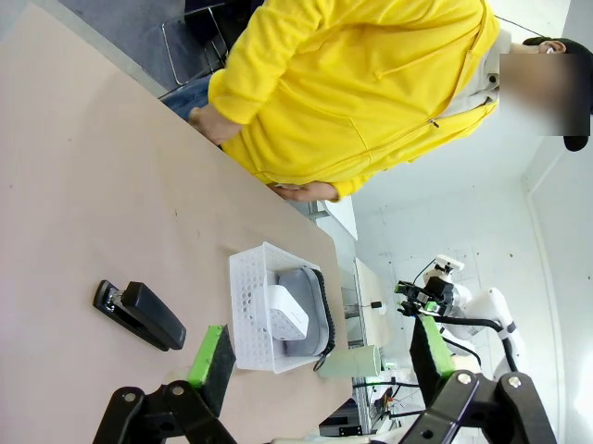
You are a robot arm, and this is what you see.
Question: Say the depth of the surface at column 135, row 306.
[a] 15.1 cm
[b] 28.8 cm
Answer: [b] 28.8 cm

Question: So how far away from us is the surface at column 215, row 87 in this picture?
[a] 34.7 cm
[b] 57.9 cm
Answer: [b] 57.9 cm

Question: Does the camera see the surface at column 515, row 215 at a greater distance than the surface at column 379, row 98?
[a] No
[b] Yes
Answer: [b] Yes

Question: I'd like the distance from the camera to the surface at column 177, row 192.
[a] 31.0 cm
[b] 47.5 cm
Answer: [b] 47.5 cm

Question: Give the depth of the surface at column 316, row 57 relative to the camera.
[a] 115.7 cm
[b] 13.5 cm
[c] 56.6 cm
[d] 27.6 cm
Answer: [c] 56.6 cm

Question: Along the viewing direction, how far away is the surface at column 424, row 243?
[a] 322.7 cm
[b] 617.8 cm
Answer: [a] 322.7 cm

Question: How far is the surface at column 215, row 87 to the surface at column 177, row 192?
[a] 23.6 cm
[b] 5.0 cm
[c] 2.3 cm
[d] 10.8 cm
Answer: [a] 23.6 cm

